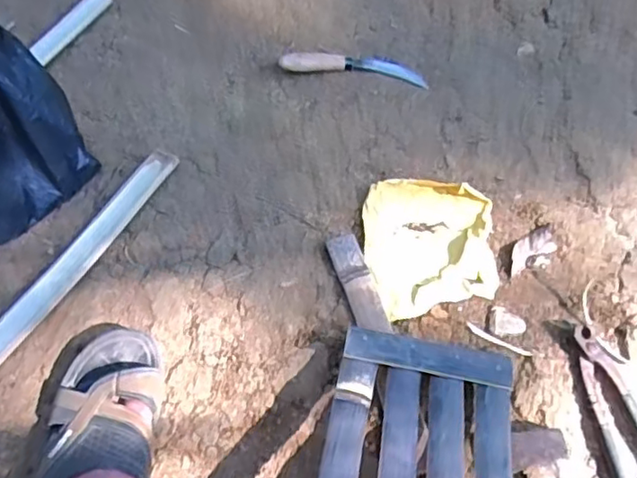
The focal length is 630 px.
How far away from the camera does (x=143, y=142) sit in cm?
84.3

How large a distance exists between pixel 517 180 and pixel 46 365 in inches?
23.32

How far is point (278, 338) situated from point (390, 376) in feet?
0.444

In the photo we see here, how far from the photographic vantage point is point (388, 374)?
2.121ft

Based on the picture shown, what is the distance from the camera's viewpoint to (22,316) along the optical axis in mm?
715

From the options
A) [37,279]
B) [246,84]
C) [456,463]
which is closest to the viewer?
[456,463]

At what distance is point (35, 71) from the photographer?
2.406 ft

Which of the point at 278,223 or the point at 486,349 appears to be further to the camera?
the point at 278,223

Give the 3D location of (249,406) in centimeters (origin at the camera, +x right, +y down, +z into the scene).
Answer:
(-7.2, 17.6, 66.9)

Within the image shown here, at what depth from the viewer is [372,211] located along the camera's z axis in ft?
2.531

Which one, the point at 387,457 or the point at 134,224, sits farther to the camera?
the point at 134,224

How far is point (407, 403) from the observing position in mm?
619

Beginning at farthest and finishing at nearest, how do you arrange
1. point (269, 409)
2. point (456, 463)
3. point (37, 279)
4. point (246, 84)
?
point (246, 84) > point (37, 279) > point (269, 409) > point (456, 463)

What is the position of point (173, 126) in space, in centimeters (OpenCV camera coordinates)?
(-19.3, -15.1, 85.7)

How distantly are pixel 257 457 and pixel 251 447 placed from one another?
13mm

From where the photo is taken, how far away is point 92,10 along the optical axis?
3.076 feet

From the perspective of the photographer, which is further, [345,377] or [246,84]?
[246,84]

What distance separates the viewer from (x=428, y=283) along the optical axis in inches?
27.97

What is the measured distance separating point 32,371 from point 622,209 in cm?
70.4

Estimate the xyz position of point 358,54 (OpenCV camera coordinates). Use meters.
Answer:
(0.058, -0.263, 0.898)

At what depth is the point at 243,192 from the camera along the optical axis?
2.603ft

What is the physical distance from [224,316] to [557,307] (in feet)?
1.241

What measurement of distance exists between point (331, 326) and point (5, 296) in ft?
1.226
